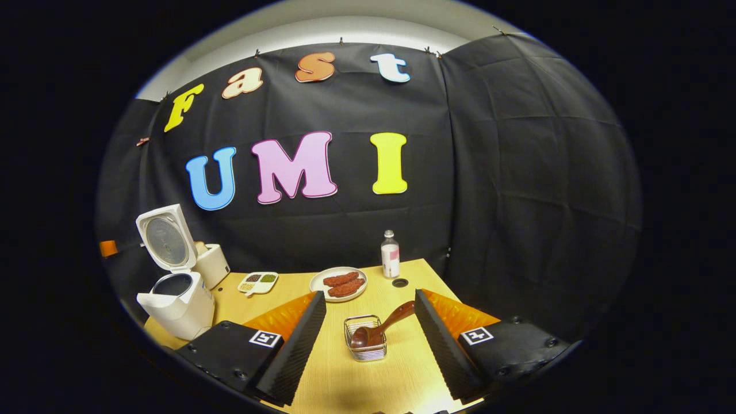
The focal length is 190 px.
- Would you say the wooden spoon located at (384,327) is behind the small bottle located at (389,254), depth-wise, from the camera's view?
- No
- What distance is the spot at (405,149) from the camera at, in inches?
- It's about 31.9 in away.
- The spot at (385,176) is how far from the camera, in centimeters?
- I'd estimate 80.6 cm.
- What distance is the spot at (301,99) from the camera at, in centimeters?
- 64.7 cm, roughly.
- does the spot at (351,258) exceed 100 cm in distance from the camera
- No
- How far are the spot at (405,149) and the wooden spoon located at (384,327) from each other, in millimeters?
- That's roughly 795 mm.
